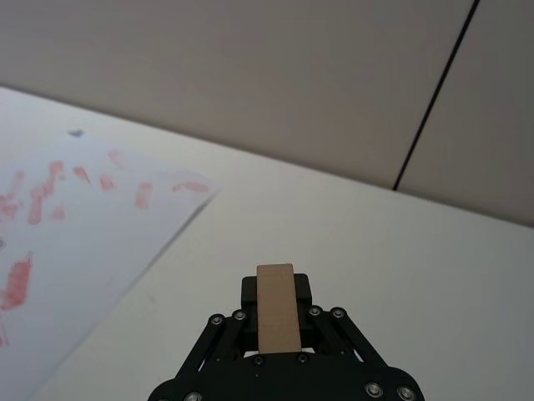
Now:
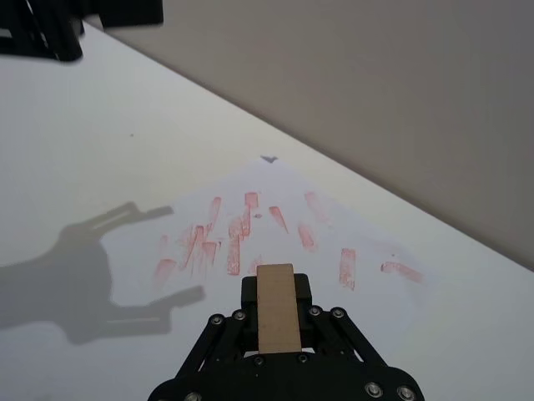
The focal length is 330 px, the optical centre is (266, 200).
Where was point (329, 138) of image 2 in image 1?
[130, 106]
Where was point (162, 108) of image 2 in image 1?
out of view
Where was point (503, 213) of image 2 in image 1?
[263, 128]
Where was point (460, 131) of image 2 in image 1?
[211, 72]
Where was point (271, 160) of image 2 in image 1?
[77, 135]
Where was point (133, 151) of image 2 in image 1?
out of view
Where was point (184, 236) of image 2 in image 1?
out of view
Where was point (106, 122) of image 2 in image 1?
out of view
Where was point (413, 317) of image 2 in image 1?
[196, 216]
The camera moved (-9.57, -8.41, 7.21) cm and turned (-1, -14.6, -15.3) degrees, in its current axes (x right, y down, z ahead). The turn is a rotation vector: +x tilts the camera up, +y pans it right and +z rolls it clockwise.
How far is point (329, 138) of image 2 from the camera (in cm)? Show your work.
Same point in image 1: (130, 106)
Lens distortion: small
With the camera's turn undone = (130, 106) rotated by (1, 14.6, 15.3) degrees = (247, 85)
Parallax in x = 247 - 329 = -82 px
Pixels from centre = 247 - 266 = -19 px
Depth = (focal length * move right - pixels from centre * move ahead) / parallax = (330 * (-9.57) - (-19) * 7.21) / (-82) = (-3158.1 - (-136.99)) / (-82) = -3021.11 / (-82) = 36.8 cm
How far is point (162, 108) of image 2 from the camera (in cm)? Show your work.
Same point in image 1: out of view, so can't triangulate
Depth by eye ≈ 39.1 cm
